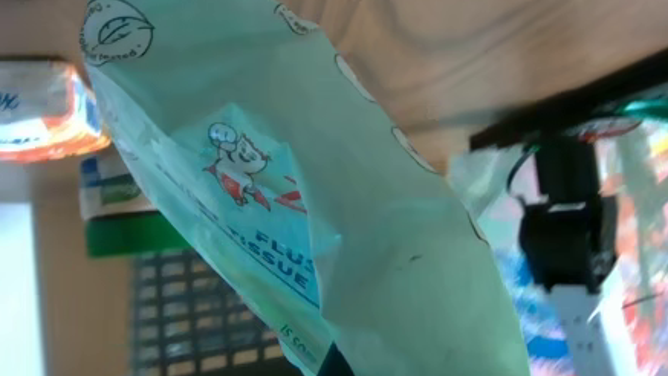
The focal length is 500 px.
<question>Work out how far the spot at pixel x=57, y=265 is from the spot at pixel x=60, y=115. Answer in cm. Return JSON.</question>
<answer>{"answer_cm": 85}</answer>
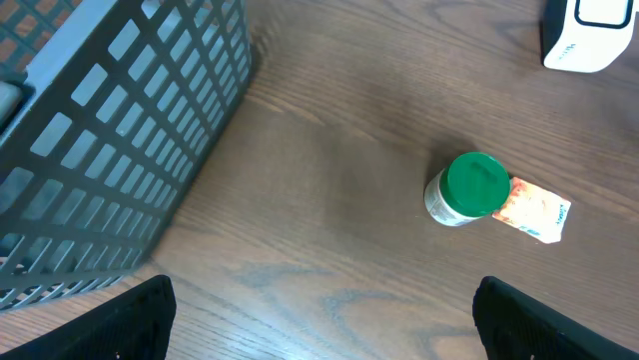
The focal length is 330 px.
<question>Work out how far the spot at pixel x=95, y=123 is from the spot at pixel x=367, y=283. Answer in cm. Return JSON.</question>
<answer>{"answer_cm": 31}</answer>
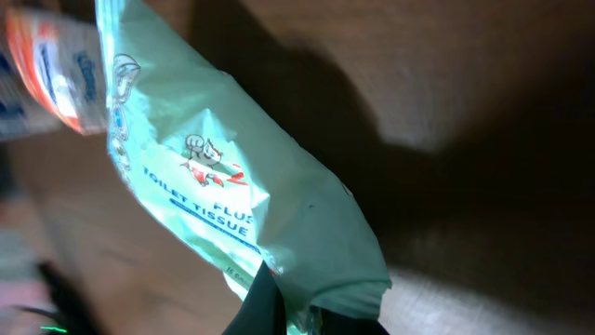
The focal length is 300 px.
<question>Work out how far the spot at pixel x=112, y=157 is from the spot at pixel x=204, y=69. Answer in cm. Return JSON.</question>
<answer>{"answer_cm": 5}</answer>
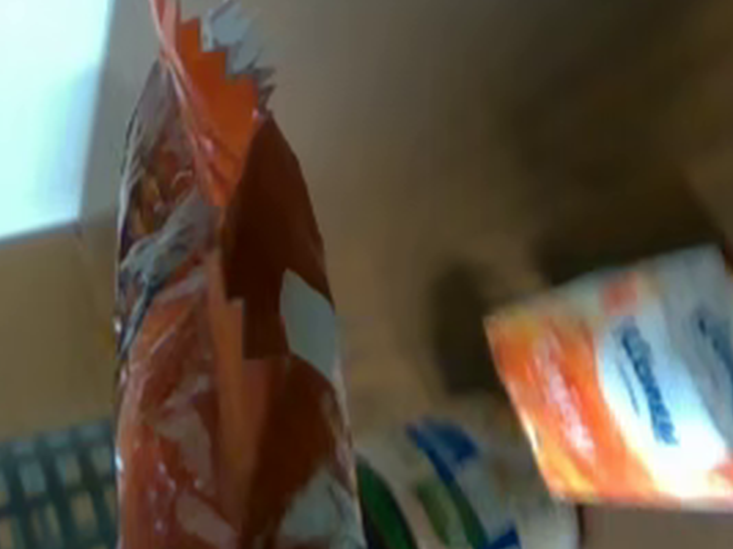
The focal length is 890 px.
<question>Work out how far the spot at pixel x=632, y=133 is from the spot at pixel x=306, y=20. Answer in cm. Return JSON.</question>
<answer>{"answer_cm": 18}</answer>
